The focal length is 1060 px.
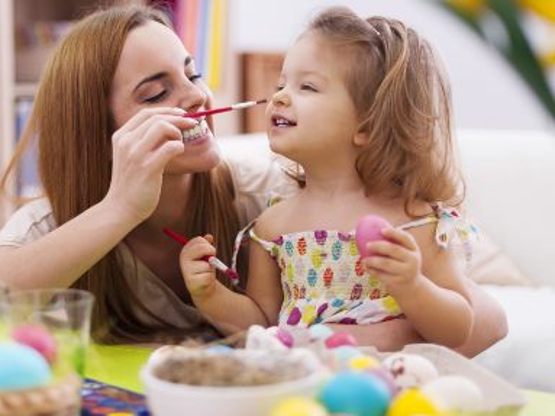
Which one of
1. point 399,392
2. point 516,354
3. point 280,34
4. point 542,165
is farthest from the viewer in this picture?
point 280,34

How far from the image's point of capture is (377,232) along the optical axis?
4.22 ft

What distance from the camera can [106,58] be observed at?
1.76 m

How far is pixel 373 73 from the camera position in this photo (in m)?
1.59

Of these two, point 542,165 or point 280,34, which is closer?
point 542,165

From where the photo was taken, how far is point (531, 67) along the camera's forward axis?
0.66 meters

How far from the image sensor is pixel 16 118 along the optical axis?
3430 mm

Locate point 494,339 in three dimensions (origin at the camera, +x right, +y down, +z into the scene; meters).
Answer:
(0.33, 0.20, 1.65)

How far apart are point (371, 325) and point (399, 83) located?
357mm

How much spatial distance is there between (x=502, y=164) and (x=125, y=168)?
1.48m

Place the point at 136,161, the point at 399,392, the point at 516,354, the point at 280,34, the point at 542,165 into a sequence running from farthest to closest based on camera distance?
the point at 280,34 > the point at 542,165 > the point at 516,354 > the point at 136,161 > the point at 399,392

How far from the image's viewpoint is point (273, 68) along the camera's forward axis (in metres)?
4.32

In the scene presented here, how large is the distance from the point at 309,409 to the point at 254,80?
3.58 m

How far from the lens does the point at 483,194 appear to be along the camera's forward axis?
2.76 meters

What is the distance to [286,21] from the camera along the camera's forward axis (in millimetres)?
4210

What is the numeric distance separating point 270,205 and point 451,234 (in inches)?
14.3

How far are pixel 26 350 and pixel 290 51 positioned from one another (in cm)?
87

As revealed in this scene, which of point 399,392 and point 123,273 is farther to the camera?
point 123,273

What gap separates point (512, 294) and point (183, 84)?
3.84 ft

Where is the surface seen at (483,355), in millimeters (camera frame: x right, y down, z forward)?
(435, 313, 2263)

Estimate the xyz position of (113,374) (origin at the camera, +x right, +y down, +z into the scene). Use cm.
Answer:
(-20, 20, 127)

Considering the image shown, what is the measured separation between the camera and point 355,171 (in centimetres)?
163

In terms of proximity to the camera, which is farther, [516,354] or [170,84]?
[516,354]
